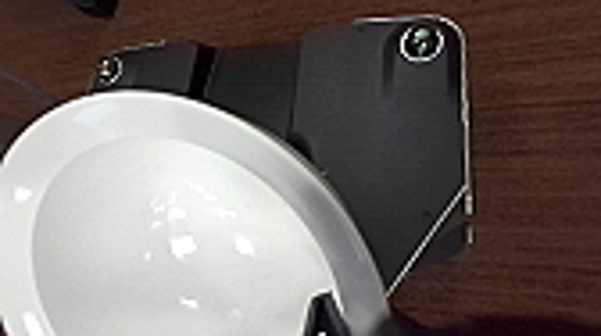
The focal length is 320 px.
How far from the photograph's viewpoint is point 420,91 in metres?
0.421

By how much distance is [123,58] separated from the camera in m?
0.607

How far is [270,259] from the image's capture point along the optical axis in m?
0.141

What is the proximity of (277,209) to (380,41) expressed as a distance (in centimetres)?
39.8

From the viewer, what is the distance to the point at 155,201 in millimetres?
150

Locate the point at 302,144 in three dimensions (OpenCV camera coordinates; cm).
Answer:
(0.4, -3.2, 44.5)

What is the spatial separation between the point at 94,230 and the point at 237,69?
0.481 metres

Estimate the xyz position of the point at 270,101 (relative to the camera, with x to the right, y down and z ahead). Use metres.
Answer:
(-0.048, -0.107, 0.525)

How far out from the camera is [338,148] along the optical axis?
432mm

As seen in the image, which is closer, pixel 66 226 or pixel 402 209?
pixel 66 226

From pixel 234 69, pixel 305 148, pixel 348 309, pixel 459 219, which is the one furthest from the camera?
pixel 234 69

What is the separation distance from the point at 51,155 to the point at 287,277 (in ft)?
0.385

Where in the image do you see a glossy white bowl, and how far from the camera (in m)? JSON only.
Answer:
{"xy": [169, 234], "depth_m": 0.152}

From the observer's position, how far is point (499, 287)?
1.615 ft

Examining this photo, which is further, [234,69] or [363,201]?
[234,69]

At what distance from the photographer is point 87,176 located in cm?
14.7

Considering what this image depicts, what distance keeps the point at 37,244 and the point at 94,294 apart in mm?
36

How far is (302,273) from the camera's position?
136 millimetres
